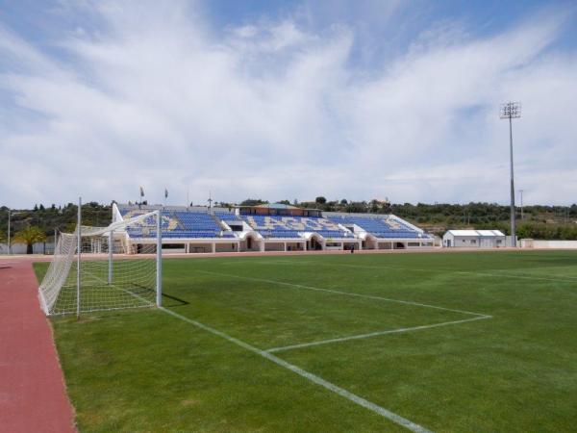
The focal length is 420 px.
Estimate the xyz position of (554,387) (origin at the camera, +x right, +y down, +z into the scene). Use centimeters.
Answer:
(338, 217, 537)

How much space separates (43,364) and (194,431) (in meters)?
3.99

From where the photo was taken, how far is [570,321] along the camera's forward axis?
9.55m

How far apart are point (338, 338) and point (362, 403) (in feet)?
10.6

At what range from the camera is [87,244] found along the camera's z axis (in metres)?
31.5

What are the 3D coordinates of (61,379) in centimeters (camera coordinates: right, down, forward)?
(-324, 232, 602)

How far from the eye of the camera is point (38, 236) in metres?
62.8

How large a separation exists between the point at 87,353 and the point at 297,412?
175 inches

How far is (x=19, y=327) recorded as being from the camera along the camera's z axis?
383 inches

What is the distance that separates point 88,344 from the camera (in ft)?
25.8

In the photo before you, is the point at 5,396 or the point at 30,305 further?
the point at 30,305

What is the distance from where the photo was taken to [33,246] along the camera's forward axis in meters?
62.5

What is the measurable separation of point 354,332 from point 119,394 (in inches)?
189

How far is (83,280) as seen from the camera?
1950cm

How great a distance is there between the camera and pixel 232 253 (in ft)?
183

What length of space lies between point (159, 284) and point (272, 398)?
824 centimetres

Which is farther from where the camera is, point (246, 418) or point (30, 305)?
point (30, 305)

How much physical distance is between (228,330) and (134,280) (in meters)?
12.4

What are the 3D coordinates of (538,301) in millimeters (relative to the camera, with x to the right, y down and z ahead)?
(7417, 2529, 12547)

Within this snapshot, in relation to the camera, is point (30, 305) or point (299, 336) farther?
point (30, 305)

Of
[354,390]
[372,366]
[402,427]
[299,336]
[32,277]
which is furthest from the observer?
[32,277]

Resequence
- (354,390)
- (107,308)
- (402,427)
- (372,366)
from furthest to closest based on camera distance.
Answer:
(107,308)
(372,366)
(354,390)
(402,427)

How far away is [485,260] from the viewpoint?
36.0m
